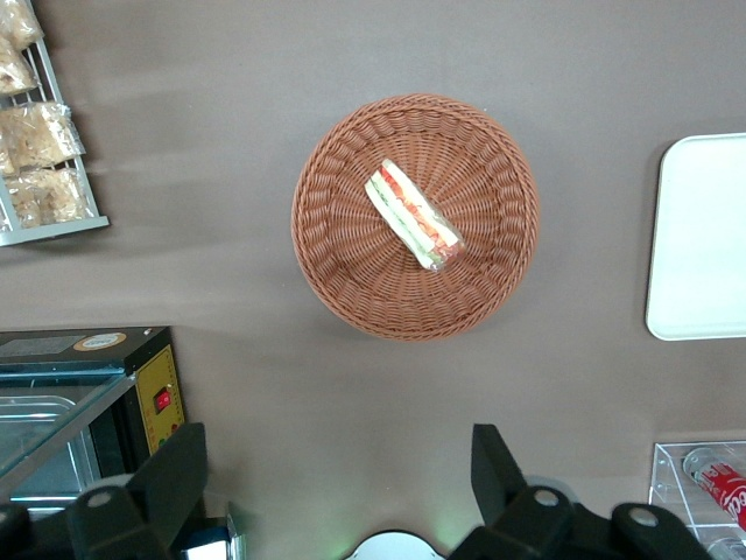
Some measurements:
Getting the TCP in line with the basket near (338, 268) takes 0.035 metres to the left and 0.003 metres up.
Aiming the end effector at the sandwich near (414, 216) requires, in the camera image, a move up.
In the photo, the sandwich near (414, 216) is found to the right of the gripper.
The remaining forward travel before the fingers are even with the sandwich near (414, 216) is 0.344 metres.
